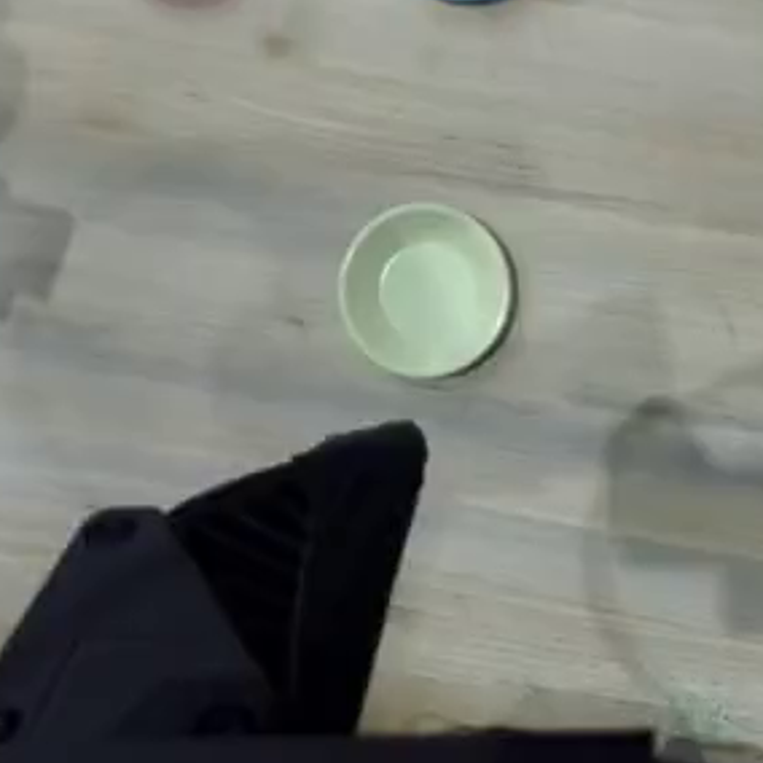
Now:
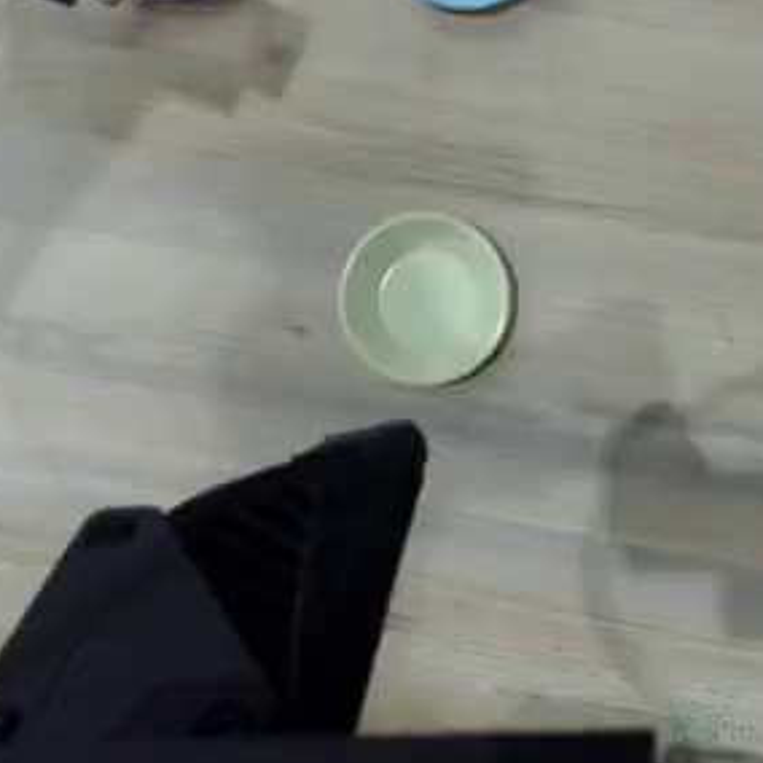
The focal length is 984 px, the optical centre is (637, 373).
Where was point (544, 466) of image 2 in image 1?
[545, 458]
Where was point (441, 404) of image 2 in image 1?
[442, 397]
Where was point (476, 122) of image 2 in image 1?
[477, 113]
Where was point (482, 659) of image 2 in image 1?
[483, 652]
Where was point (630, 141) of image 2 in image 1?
[631, 132]
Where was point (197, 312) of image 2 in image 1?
[197, 305]
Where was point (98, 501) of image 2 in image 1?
[97, 497]
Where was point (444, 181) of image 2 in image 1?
[445, 172]
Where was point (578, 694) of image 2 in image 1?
[580, 687]
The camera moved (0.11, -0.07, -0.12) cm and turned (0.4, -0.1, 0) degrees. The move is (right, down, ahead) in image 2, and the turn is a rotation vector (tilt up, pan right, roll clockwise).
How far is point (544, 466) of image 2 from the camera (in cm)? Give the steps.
In image 1: (545, 458)
Lens distortion: small
With the camera's turn undone = (545, 458) rotated by (-0.4, 0.1, 0) degrees = (547, 465)
Parallax in x = 547 - 544 = 3 px, too small to triangulate
Depth by eye ≈ 45.2 cm
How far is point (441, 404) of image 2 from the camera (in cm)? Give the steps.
In image 1: (442, 397)
Lens distortion: small
With the camera's turn undone = (442, 397) rotated by (-0.4, 0.1, 0) degrees = (444, 404)
Parallax in x = 444 - 441 = 3 px, too small to triangulate
Depth by eye ≈ 45.6 cm
